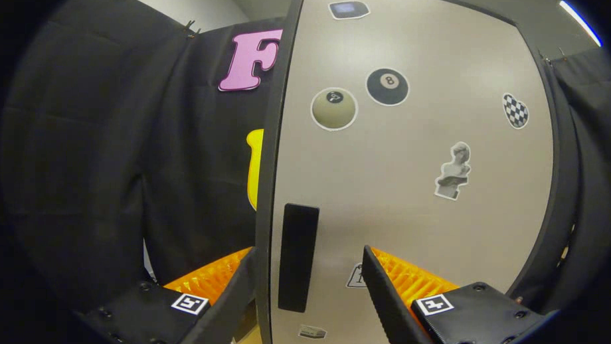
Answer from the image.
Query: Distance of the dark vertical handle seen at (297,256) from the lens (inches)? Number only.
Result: 8.1
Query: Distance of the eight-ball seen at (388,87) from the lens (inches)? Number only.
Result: 7.5
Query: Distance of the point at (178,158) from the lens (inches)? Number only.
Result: 28.4
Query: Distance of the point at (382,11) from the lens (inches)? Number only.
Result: 7.5
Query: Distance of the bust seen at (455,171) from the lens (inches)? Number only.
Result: 7.0
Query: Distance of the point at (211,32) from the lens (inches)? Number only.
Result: 31.6
